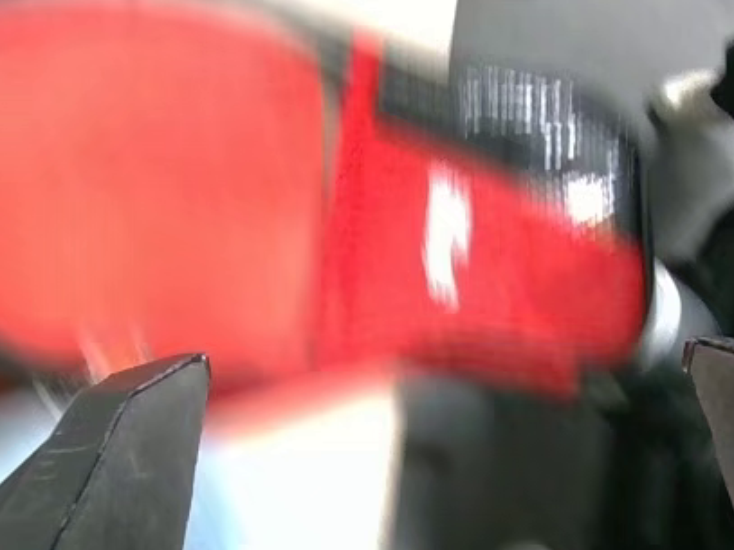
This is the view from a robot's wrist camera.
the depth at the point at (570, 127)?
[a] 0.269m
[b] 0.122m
a
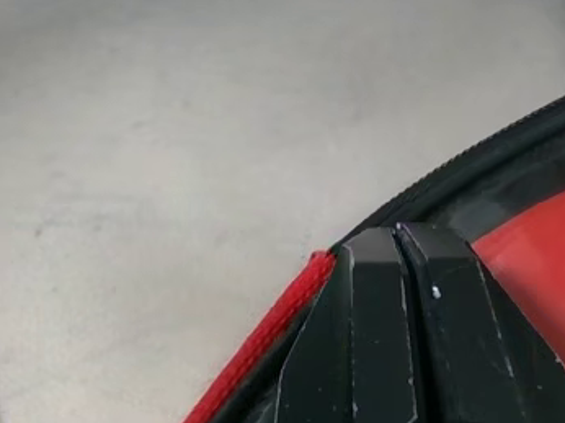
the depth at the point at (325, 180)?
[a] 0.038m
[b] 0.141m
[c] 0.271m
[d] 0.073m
b
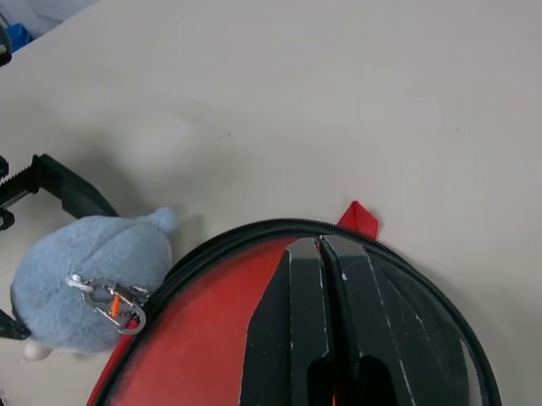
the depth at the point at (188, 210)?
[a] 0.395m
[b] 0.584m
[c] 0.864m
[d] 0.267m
d
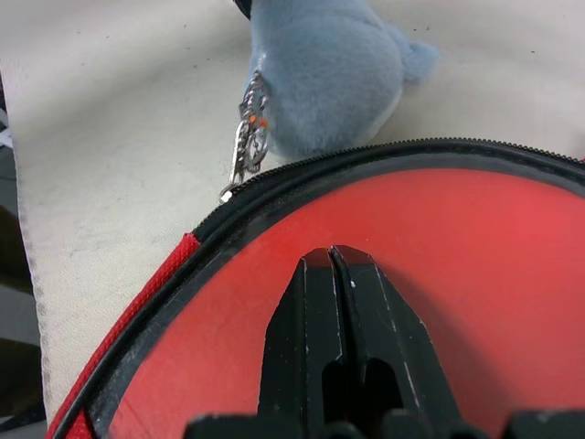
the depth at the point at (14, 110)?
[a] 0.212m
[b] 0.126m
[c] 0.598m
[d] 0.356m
a
